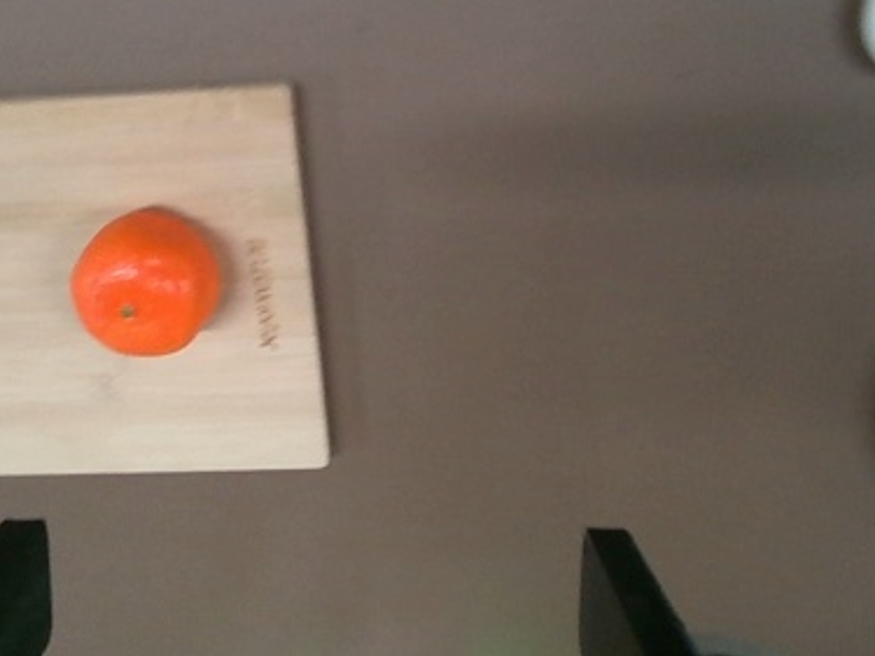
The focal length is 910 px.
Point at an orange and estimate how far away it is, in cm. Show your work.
Location: (145, 278)
Edge pixels: (100, 341), (193, 225)
Apparent span = sqrt((193 - 100)^2 + (341 - 225)^2) = 149 px
Physical span ≈ 7.7 cm
Depth = focal length * physical span / apparent span = 910 * 7.7 / 149 = 47.0 cm
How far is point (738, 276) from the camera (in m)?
0.511
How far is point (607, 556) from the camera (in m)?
0.138
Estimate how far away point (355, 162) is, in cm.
49.3
